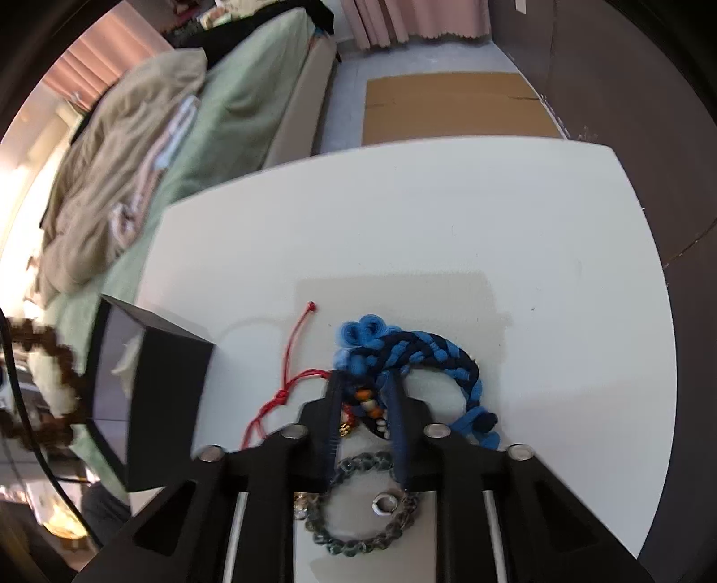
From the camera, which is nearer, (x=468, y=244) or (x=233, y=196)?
(x=468, y=244)

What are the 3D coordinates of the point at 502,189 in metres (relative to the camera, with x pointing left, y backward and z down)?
(-0.084, -0.141, -0.072)

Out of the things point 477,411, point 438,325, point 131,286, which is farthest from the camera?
point 131,286

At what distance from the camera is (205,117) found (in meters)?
0.335

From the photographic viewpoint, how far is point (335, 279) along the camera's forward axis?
15.7cm

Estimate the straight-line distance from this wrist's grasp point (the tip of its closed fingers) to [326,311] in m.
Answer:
0.048

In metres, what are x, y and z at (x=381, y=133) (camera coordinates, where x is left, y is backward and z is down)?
(-0.063, -0.779, -0.575)

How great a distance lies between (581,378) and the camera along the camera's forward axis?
0.102 m

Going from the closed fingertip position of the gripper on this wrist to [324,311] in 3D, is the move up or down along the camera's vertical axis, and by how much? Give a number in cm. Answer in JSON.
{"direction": "up", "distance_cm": 3.5}

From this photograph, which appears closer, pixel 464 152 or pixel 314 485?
pixel 314 485

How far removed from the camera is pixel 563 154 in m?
0.132

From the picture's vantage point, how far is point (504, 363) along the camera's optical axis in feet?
0.388

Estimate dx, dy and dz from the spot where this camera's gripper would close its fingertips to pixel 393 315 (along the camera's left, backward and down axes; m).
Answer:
(-0.015, -0.013, -0.033)

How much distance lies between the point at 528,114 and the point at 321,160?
940 millimetres

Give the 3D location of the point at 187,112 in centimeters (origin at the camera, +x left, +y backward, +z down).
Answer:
(32.5, -33.6, -36.4)

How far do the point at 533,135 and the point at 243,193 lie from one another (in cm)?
89.0

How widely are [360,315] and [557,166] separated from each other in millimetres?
164

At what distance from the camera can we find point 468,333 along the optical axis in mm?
128

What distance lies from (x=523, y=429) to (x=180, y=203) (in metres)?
0.353

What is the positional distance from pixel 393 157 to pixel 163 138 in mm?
422

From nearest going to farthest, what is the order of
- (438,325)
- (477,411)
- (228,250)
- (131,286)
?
(477,411) < (438,325) < (228,250) < (131,286)

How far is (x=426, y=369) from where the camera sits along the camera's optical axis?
0.425ft

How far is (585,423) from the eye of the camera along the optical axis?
0.095 m

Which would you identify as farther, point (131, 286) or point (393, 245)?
point (131, 286)

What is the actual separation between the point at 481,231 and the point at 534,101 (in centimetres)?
105.2

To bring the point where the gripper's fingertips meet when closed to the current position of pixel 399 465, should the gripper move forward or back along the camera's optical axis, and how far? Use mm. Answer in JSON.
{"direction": "back", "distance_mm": 59}

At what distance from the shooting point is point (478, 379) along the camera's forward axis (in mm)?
114
